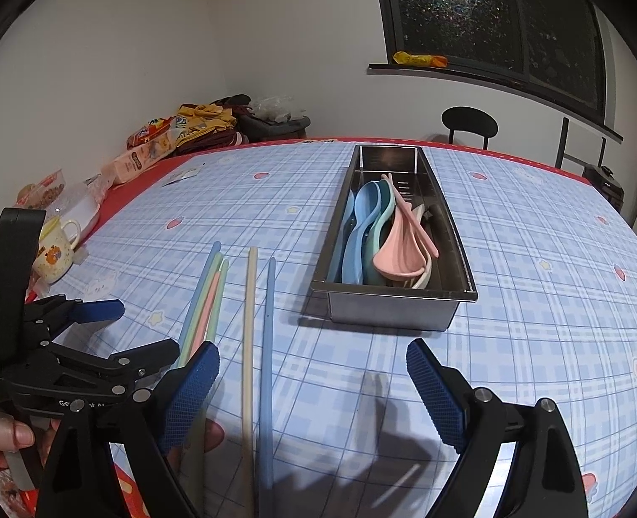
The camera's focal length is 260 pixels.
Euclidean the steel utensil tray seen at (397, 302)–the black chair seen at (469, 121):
106.9cm
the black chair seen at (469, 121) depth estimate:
82.4cm
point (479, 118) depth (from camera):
78.7cm
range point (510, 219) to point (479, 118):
86.1cm
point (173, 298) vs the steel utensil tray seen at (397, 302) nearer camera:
The steel utensil tray seen at (397, 302)
